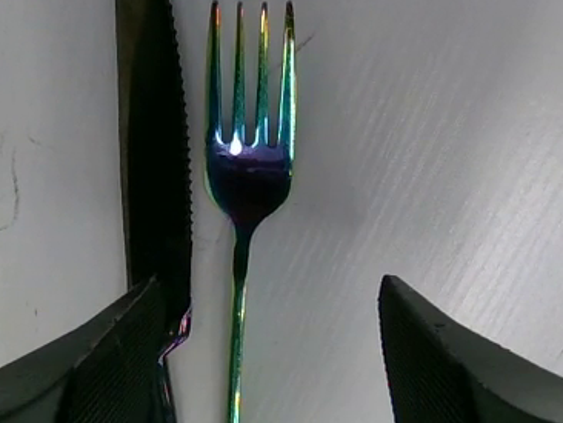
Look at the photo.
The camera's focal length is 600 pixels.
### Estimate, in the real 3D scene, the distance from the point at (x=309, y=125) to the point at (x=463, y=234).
5.2cm.

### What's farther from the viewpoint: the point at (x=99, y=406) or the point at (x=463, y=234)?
The point at (x=463, y=234).

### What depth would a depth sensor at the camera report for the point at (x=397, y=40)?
14.8cm.

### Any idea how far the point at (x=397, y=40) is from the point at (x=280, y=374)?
10.5cm.

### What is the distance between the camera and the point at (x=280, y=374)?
18.7cm.

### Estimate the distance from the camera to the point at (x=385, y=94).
15.3cm.

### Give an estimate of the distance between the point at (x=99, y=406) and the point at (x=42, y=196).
9.2cm.

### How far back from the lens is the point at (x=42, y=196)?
16.8cm.

